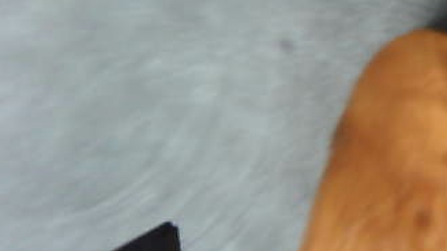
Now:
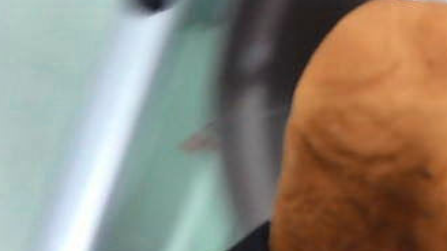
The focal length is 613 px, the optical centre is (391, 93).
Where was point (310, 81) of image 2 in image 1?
moved
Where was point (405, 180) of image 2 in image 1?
moved
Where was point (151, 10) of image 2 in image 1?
out of view
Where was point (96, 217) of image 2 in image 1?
out of view
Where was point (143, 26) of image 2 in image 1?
out of view
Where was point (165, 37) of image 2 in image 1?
out of view
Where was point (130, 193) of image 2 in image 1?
out of view
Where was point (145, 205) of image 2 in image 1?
out of view
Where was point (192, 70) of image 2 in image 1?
out of view
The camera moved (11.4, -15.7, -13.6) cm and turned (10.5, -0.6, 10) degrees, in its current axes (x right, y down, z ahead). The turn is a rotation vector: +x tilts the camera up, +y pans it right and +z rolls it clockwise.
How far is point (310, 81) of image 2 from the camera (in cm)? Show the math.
In image 1: it moved, so can't triangulate
Depth by eye ≈ 11.3 cm
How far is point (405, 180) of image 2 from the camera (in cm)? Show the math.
In image 1: it moved, so can't triangulate
Depth by eye ≈ 10.2 cm
